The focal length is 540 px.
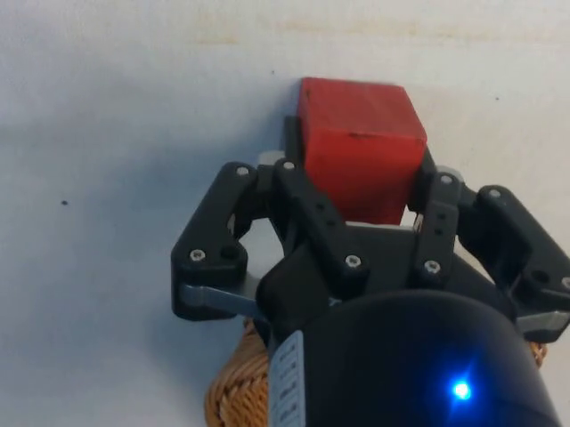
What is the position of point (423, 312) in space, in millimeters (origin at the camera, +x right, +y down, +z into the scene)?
(29, 19, 116)

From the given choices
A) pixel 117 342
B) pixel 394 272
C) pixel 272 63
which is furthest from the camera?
pixel 117 342

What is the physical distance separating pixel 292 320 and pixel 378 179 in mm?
93

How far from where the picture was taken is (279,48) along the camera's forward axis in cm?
23.7

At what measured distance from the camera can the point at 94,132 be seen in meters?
0.250

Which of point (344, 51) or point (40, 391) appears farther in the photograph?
point (40, 391)

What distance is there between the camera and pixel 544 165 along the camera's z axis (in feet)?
0.990

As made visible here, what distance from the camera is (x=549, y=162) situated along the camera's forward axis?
0.301 metres

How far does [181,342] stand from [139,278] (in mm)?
62

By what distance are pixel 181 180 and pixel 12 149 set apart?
0.077 m

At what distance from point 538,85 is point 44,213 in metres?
0.253

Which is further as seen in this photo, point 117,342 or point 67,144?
point 117,342

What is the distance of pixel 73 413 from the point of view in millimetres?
378

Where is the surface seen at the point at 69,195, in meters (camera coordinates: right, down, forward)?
(-0.107, -0.014, 0.269)

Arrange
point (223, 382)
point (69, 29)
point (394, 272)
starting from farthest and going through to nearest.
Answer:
point (223, 382) > point (69, 29) > point (394, 272)

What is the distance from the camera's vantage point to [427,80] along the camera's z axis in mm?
258

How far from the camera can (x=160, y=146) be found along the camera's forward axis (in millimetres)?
259

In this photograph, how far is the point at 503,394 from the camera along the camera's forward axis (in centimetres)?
10.2

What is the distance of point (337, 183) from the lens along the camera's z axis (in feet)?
0.676

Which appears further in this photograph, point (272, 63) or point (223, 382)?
point (223, 382)

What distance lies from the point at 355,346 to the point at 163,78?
169 millimetres

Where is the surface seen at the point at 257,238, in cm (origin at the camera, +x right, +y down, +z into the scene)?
(-1.6, 0.9, 30.4)

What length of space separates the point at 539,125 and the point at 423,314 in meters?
0.209
